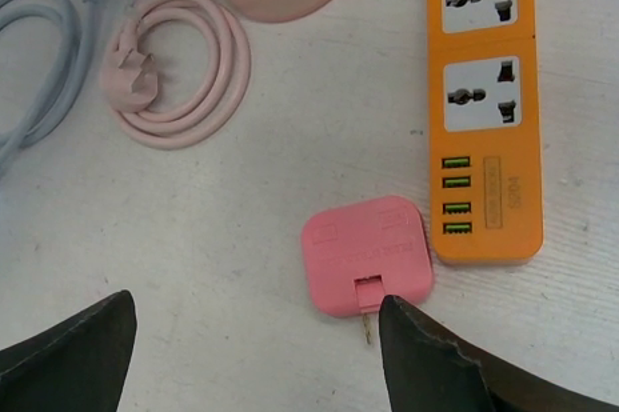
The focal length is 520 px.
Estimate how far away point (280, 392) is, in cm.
29.7
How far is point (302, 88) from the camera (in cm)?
31.2
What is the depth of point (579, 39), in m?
0.260
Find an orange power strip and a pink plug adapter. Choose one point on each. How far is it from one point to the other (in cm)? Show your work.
Orange power strip: at (483, 60), depth ≈ 24.6 cm
Pink plug adapter: at (364, 248), depth ≈ 27.1 cm
Difference across the image ≈ 10.3 cm
Depth difference = 27.1 - 24.6 = 2.5 cm
Straight-line distance = √(difference across the image² + depth difference²) = √(10.3² + 2.5²) = 10.6 cm
